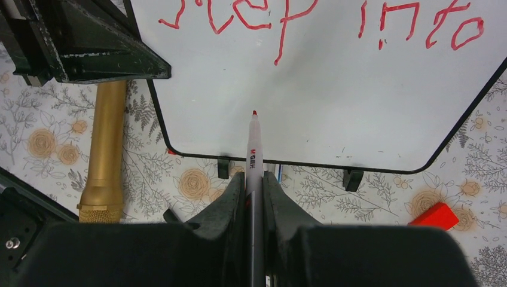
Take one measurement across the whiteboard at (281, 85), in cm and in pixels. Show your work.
Actual span ≈ 28.5 cm
Edges: (154, 85), (484, 85)
Span in pixels = 484 − 154 = 330 px
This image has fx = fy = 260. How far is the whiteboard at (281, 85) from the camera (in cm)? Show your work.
Depth = focal length × actual span ÷ span in pixels = 260 × 28.5 ÷ 330 = 22.5 cm
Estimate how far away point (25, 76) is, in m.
0.187
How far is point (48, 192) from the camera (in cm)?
33.8
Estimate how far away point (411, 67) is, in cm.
20.3
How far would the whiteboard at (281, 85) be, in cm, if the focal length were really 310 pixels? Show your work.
Depth = focal length × actual span ÷ span in pixels = 310 × 28.5 ÷ 330 = 26.8 cm
